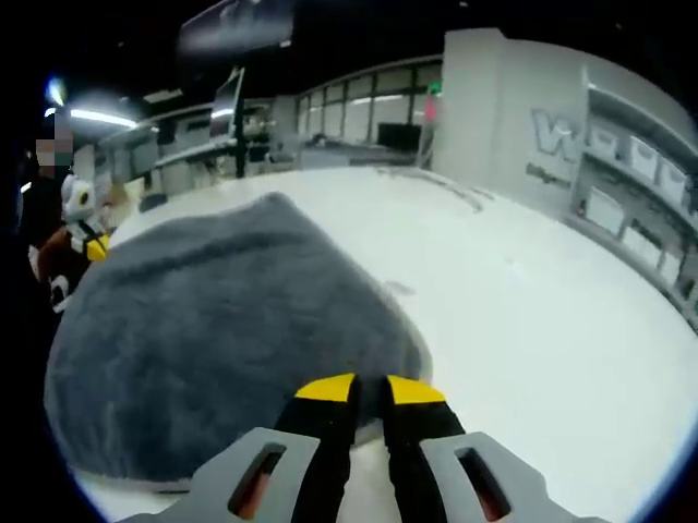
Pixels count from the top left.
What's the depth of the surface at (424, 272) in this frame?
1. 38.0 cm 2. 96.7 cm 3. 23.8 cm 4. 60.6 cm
3
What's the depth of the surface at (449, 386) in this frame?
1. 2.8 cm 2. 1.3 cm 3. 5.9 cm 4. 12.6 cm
4
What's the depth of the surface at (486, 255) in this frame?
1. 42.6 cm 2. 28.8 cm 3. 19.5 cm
2
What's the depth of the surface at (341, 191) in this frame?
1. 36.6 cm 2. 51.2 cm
2
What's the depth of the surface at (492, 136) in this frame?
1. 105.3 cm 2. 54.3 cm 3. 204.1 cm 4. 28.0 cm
3
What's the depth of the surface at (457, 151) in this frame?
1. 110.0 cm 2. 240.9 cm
2
